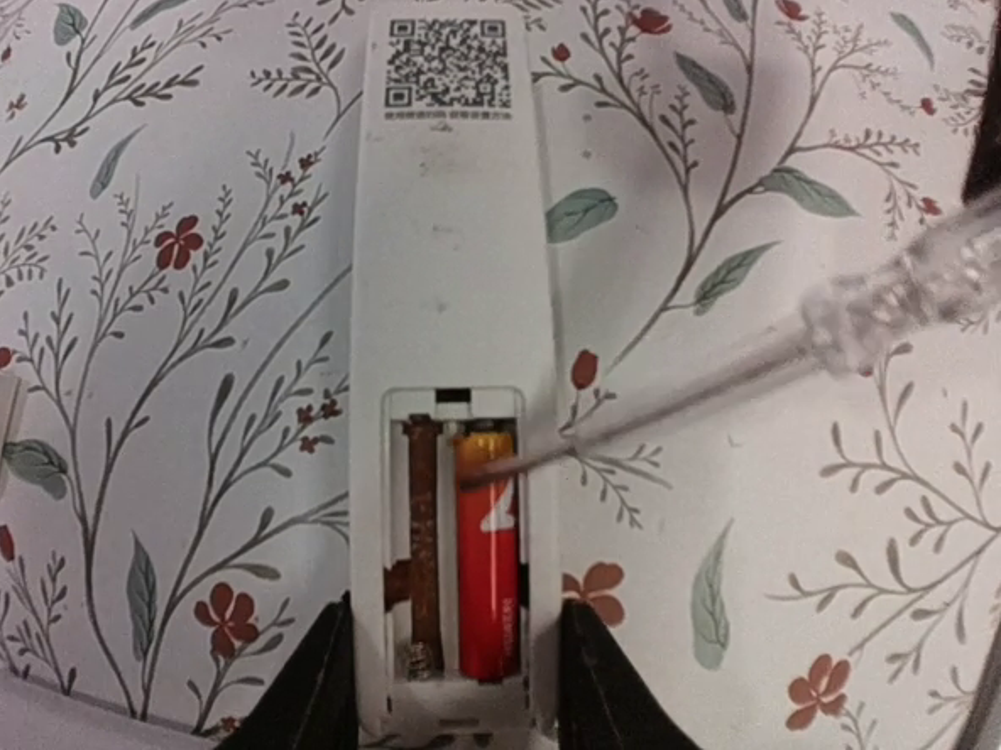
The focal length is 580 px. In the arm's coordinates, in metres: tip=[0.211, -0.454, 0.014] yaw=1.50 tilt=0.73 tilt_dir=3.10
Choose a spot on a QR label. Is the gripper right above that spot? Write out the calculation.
QR label: pixel (447, 70)
Spot straight below the gripper: (457, 629)
Error right in the image ≈ -0.002 m
Error up in the image ≈ 0.106 m
Image right, in the arm's axes = (cos(yaw), sin(yaw)) = (cos(1.50), sin(1.50)) = (0.071, 0.997)
Image up, in the arm's axes = (-sin(yaw), cos(yaw)) = (-0.997, 0.071)
Move = error right * image right + error up * image up = -0.002 * (0.071, 0.997) + 0.106 * (-0.997, 0.071) = (-0.106, 0.006) m
Target = tip + move = (0.211, -0.454) + (-0.106, 0.006) = (0.105, -0.448) m
Length of the move = sqrt((-0.106)^2 + 0.006^2) = 0.106 m
Lined up (within 0.02 m)? 0.106 >= 0.02, so no
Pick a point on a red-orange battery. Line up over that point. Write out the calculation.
Red-orange battery: pixel (487, 529)
Spot straight below the gripper: (457, 629)
Error right in the image ≈ 0.005 m
Error up in the image ≈ 0.018 m
Image right, in the arm's axes = (cos(yaw), sin(yaw)) = (cos(1.50), sin(1.50)) = (0.071, 0.997)
Image up, in the arm's axes = (-sin(yaw), cos(yaw)) = (-0.997, 0.071)
Move = error right * image right + error up * image up = 0.005 * (0.071, 0.997) + 0.018 * (-0.997, 0.071) = (-0.018, 0.006) m
Target = tip + move = (0.211, -0.454) + (-0.018, 0.006) = (0.193, -0.448) m
Length of the move = sqrt((-0.018)^2 + 0.006^2) = 0.019 m
Lined up before moving (within 0.02 m)? 0.019 < 0.02, so yes
